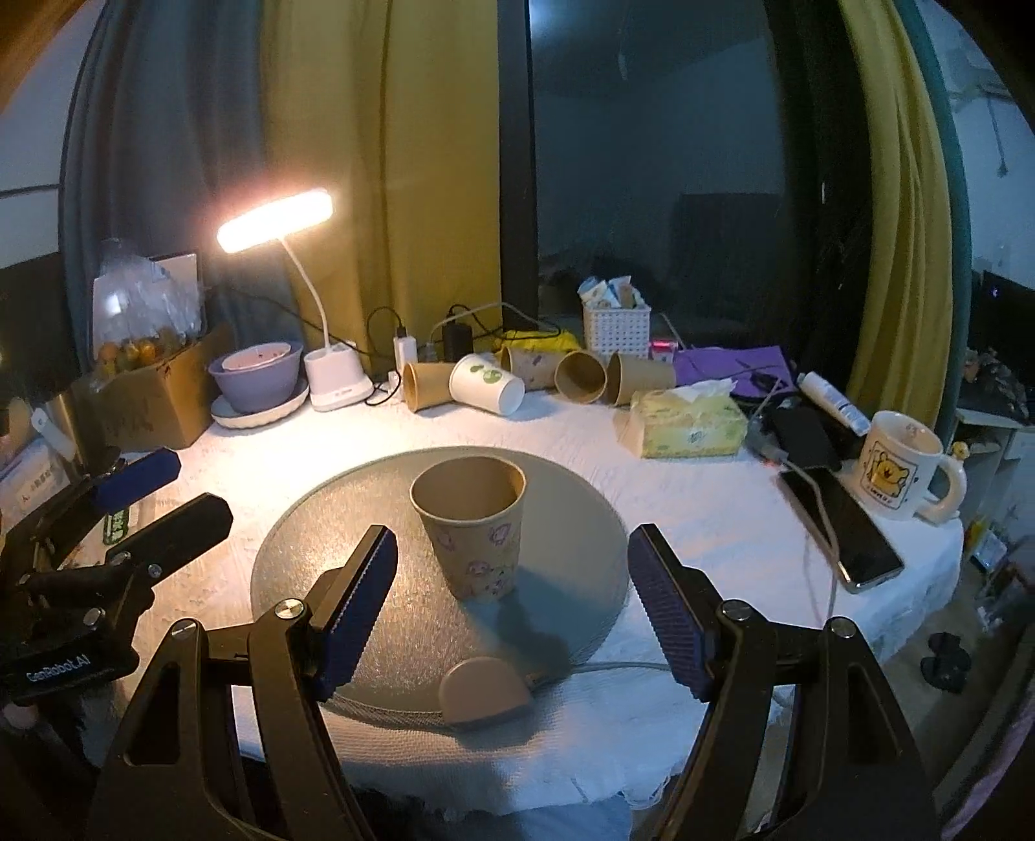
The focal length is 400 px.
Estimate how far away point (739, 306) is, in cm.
87.6
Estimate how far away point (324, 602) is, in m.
0.08
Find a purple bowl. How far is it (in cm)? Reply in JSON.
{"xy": [250, 389], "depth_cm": 49.0}
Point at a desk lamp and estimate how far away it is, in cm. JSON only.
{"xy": [336, 375], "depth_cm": 58.4}
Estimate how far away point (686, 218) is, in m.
0.73
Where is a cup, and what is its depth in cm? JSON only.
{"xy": [469, 501], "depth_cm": 27.4}
